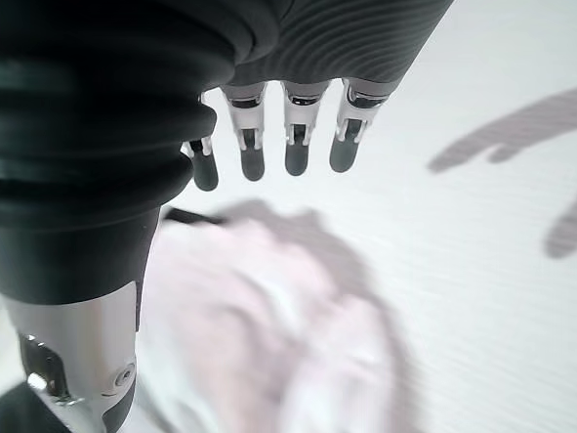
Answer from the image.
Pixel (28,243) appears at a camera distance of 49 mm.
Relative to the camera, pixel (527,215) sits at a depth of 248 mm.
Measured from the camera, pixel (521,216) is 250 mm away.
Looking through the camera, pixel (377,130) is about 351 mm away.
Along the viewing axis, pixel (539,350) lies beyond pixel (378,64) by 116 mm.
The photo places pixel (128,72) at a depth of 45 mm.
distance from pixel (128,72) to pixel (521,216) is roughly 289 mm
